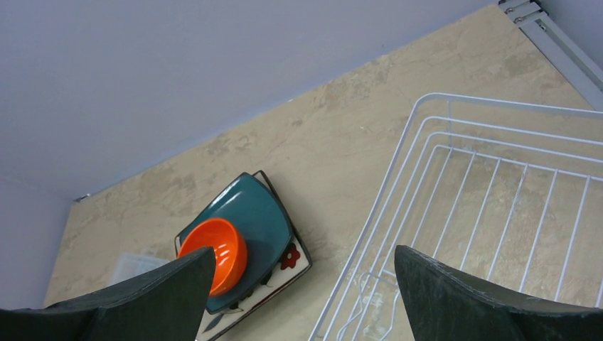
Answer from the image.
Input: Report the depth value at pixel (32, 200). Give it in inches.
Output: roughly 30.9 inches
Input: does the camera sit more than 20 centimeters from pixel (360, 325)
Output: yes
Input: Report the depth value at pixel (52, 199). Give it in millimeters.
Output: roughly 826 millimeters
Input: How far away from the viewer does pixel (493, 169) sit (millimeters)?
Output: roughly 413 millimeters
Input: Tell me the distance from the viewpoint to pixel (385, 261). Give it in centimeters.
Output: roughly 41.9 centimeters
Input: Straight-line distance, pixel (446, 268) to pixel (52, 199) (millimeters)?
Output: roughly 1032 millimeters
